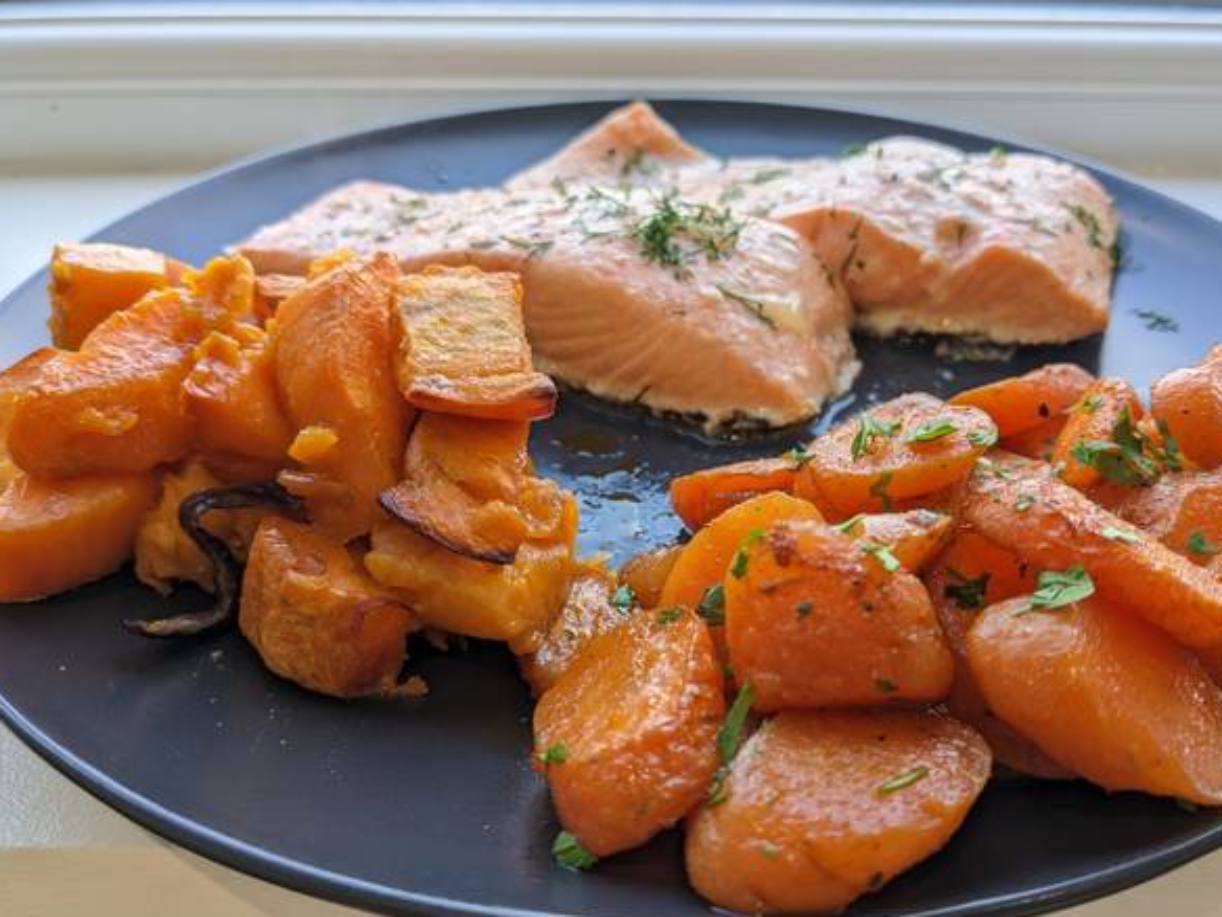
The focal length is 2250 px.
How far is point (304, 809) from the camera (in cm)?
36.9
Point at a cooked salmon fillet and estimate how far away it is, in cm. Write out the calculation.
Position in the image: (616, 287)
Endpoints: (256, 233), (854, 359)
Size in the image = √((854 - 256)² + (359 - 233)²) = 611 px
Real size ≈ 13.1 cm
Depth = focal length × real size / size in the image = 2250 × 13.1 / 611 = 48.2 cm
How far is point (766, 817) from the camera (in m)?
0.350
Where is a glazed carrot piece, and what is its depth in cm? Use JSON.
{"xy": [1110, 553], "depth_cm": 36.1}
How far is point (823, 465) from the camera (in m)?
0.403
